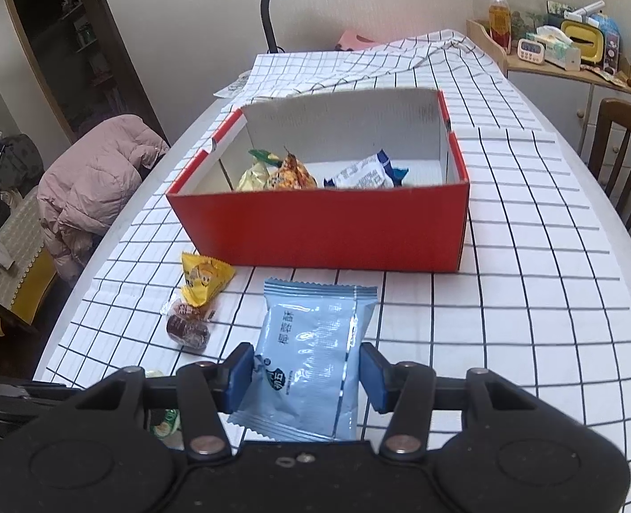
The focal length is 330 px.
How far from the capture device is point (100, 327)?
1.142 feet

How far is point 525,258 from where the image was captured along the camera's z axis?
11.69 inches

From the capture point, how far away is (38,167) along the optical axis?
4.614ft

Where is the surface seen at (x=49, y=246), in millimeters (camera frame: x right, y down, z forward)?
(-960, -51, 918)

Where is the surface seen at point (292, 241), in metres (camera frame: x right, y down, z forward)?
(-0.022, -0.015, 0.315)

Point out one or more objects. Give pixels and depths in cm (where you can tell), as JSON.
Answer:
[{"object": "wooden chair", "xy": [625, 145]}, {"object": "red box", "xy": [322, 226], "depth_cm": 28.9}, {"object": "desk lamp", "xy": [265, 10], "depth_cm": 76.6}, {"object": "cluttered sideboard", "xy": [572, 53]}, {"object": "light blue packet", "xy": [313, 347], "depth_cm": 13.8}, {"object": "pink jacket", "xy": [91, 178], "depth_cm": 88.8}]

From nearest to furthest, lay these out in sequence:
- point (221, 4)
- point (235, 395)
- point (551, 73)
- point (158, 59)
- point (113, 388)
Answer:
point (113, 388) → point (235, 395) → point (551, 73) → point (221, 4) → point (158, 59)

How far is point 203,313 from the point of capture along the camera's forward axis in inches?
12.74

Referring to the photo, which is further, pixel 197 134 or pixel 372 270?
pixel 197 134

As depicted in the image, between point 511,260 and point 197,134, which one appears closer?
point 511,260

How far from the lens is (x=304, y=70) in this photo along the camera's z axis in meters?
0.824

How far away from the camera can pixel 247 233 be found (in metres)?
0.319

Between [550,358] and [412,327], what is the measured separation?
5.16 inches

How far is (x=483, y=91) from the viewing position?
58.7 cm

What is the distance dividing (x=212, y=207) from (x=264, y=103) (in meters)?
0.213

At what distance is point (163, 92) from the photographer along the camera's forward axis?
1149 millimetres

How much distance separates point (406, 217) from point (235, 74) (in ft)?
3.641

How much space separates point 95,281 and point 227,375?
427 millimetres
